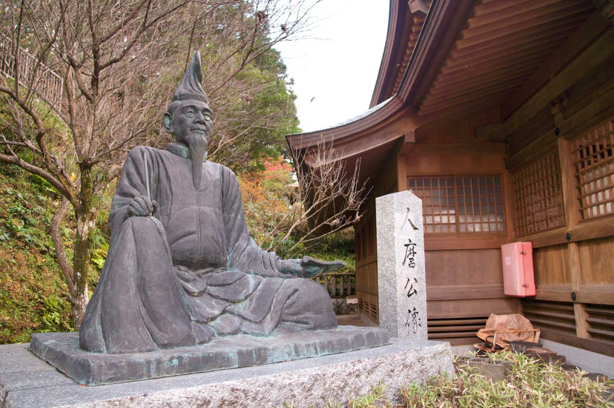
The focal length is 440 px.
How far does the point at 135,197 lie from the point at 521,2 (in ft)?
14.1

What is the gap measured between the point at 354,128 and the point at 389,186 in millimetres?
2242

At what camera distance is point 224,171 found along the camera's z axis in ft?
13.2

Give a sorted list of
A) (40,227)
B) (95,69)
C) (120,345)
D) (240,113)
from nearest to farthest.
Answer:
(120,345) → (95,69) → (40,227) → (240,113)

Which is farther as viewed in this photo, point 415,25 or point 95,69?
point 415,25

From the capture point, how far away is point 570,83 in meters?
5.71

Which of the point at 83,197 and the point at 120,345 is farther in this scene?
the point at 83,197

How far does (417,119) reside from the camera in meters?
6.93

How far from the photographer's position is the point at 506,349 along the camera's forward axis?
5.98 m

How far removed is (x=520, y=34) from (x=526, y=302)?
4195 millimetres

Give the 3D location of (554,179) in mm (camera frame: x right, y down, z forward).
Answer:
(3621, -365, 6391)

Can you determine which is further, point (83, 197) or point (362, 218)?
point (362, 218)

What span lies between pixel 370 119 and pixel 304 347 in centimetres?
451

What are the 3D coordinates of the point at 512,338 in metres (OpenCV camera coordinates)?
(3.07, 2.01, 6.54)

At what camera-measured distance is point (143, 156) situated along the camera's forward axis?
3.54 m

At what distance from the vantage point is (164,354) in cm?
258

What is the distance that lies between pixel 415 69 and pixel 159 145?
4857mm

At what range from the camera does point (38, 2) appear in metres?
5.42

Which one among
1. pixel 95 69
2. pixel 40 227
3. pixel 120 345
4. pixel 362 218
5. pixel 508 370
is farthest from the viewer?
pixel 362 218

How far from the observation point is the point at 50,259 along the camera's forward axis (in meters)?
8.00

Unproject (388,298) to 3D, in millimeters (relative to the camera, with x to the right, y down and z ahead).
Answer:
(1016, 1176, 5445)

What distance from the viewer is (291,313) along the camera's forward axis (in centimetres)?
351

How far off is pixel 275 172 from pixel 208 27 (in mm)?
10350
